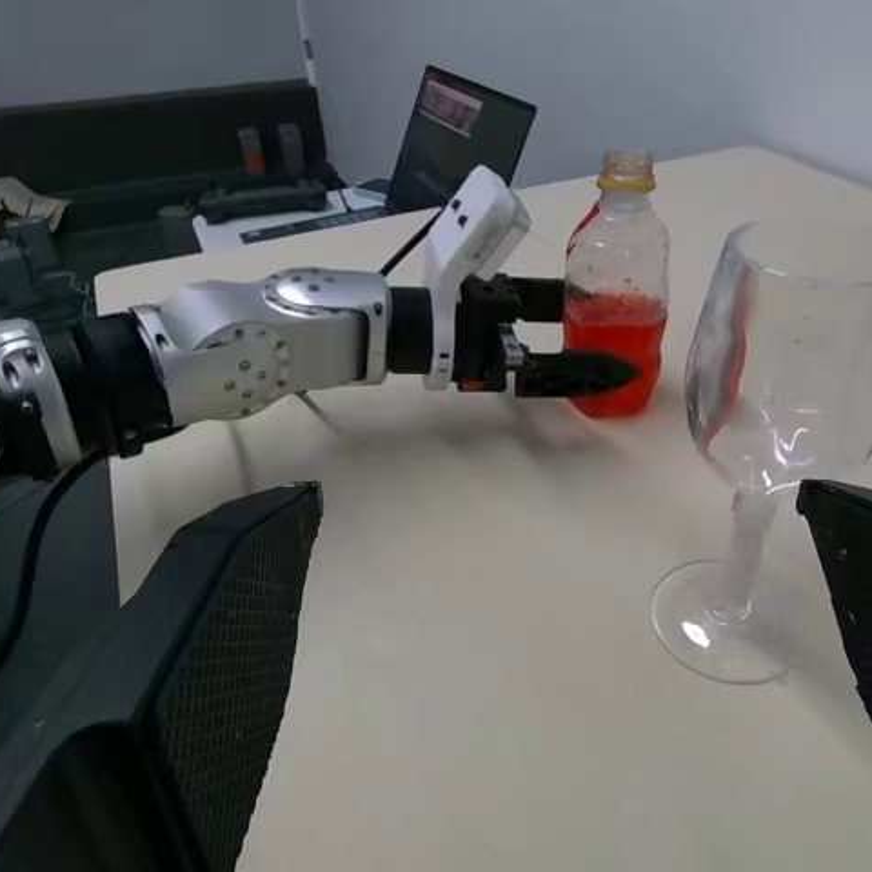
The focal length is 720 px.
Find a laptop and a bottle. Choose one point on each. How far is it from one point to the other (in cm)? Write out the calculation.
Laptop: pixel (467, 126), depth: about 99.3 cm
Bottle: pixel (620, 246), depth: about 38.0 cm
Difference across the image: about 33.9 cm
Depth difference = 99.3 - 38.0 = 61.3 cm
Straight-line distance = sqrt(difference across the image^2 + depth difference^2) = sqrt(33.9^2 + 61.3^2) = 70.0 cm
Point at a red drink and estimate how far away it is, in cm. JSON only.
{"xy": [620, 326], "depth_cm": 39.9}
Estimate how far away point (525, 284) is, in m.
0.426
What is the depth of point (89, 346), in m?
0.319
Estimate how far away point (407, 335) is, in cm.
37.8
